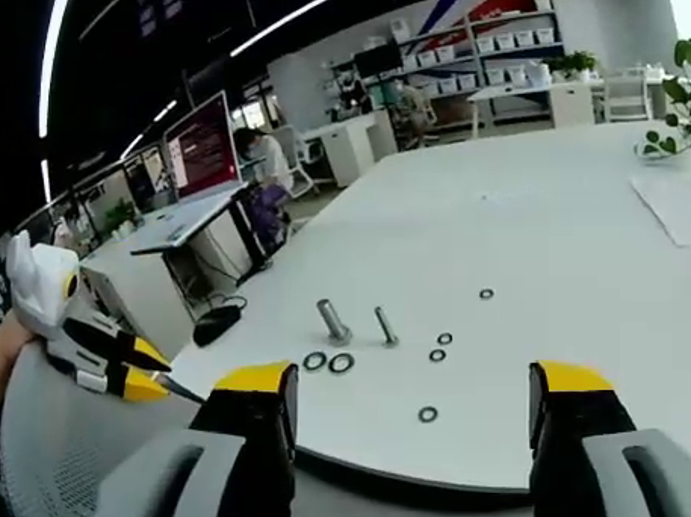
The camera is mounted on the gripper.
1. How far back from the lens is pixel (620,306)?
It's roughly 10.6 in from the lens.
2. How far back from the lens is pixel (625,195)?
It's roughly 16.9 in from the lens.
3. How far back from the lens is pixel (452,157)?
It's roughly 39.1 in from the lens.
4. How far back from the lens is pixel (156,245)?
It's roughly 26.2 in from the lens.
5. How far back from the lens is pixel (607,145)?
It's roughly 25.6 in from the lens.
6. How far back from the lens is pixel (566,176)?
It's roughly 23.3 in from the lens.
